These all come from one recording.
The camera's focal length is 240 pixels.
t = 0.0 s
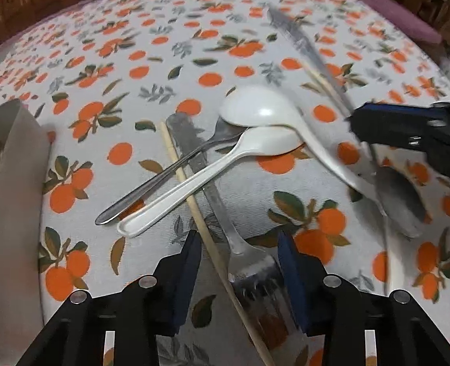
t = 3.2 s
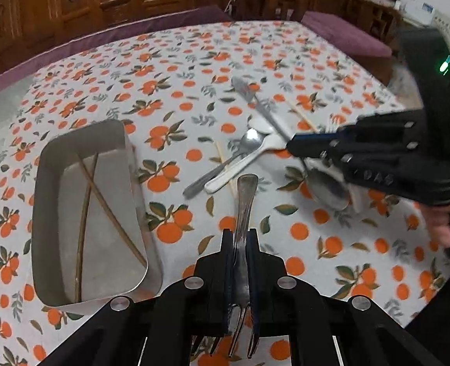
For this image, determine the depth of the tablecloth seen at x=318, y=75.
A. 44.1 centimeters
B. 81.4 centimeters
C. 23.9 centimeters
A.
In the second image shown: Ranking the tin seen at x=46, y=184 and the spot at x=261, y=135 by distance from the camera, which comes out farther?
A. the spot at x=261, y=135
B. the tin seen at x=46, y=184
A.
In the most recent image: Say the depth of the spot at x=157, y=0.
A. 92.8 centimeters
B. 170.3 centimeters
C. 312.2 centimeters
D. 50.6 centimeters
A.
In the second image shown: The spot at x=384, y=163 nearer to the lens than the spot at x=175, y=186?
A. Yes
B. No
A.
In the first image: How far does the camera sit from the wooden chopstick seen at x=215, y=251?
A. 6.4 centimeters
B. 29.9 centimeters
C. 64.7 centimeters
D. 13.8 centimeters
D.
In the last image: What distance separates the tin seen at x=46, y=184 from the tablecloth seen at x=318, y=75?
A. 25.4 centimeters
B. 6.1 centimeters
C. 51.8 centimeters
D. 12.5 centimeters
C.
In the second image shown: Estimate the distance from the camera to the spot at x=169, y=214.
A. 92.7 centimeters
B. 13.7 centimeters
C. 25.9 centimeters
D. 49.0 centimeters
C.
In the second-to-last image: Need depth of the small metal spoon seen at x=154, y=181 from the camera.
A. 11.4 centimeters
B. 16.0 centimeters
B.
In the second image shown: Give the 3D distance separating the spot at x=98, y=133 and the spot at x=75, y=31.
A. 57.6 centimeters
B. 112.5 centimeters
B.
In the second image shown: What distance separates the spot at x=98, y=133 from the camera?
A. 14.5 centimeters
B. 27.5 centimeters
B.
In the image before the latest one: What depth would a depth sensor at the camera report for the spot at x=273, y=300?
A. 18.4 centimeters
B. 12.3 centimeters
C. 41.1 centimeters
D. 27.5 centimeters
B.
